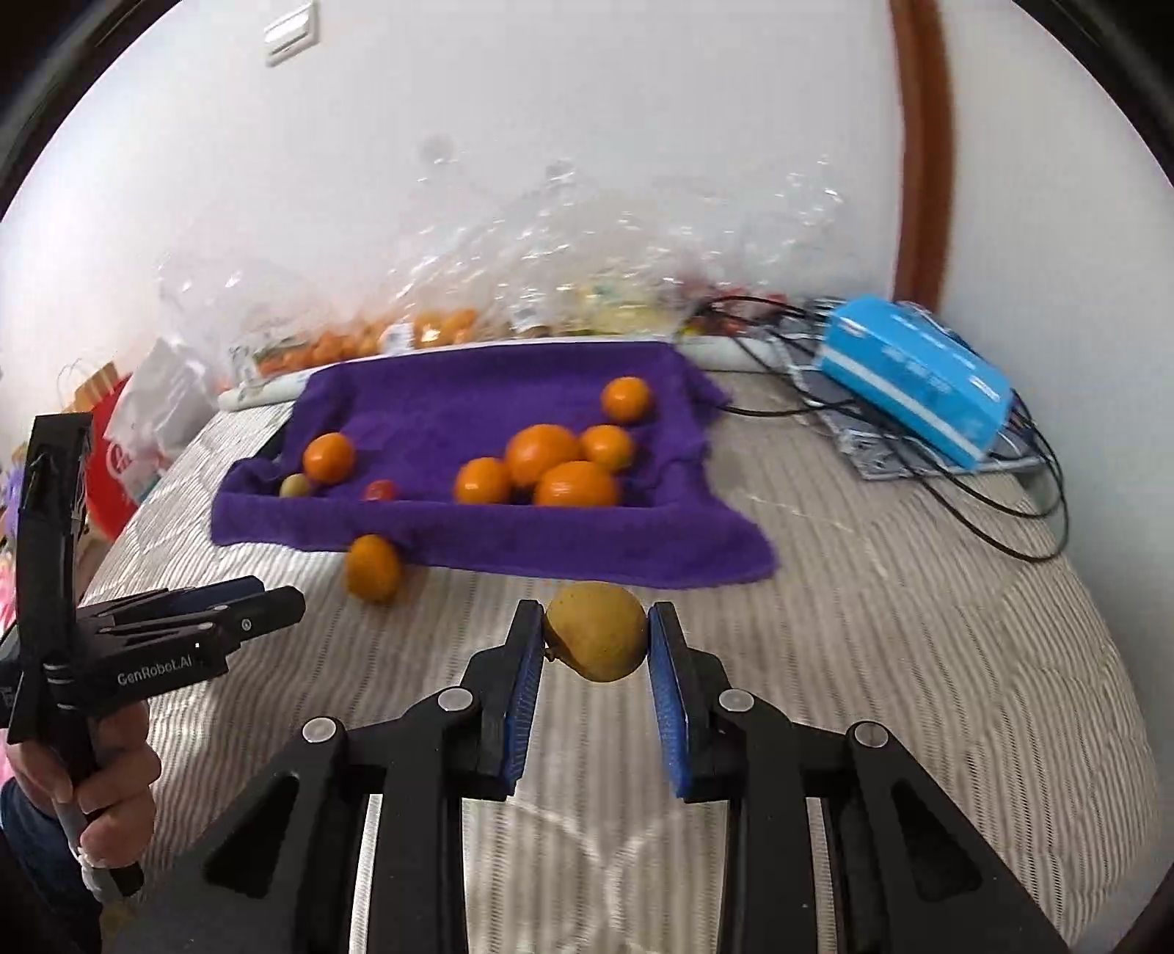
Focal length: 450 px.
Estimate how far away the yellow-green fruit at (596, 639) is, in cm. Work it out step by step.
Physical size: about 2.6 cm
Edges: (595, 581), (598, 682)
Apparent size = sqrt((598 - 595)^2 + (682 - 581)^2) = 101 px
Depth = focal length * physical size / apparent size = 450 * 2.6 / 101 = 11.6 cm
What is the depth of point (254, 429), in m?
0.406
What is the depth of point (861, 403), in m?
0.303
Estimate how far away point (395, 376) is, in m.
0.390
